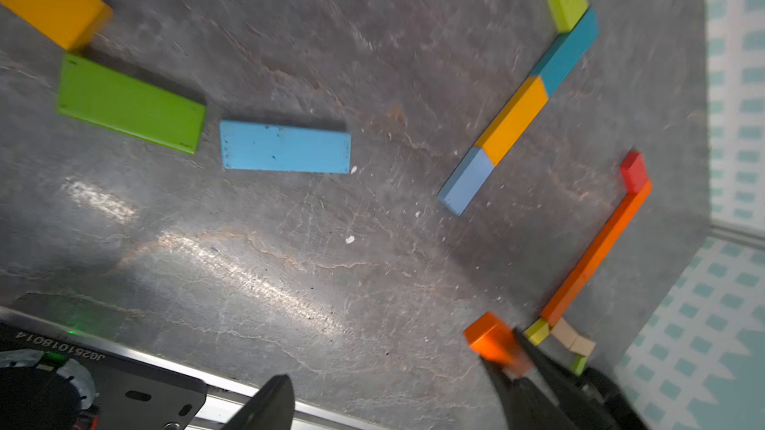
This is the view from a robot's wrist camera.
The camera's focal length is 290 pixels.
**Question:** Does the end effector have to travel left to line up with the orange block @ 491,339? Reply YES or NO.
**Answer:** NO

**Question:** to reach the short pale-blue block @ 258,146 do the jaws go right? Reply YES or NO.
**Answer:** NO

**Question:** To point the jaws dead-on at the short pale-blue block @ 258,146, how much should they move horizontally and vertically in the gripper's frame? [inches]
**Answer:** Left 3.7 inches, up 1.8 inches

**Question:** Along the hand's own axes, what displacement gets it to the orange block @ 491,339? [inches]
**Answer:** Right 2.9 inches, down 3.4 inches, forward 4.1 inches

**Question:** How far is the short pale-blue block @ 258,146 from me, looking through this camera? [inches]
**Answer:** Approx. 7.7 inches

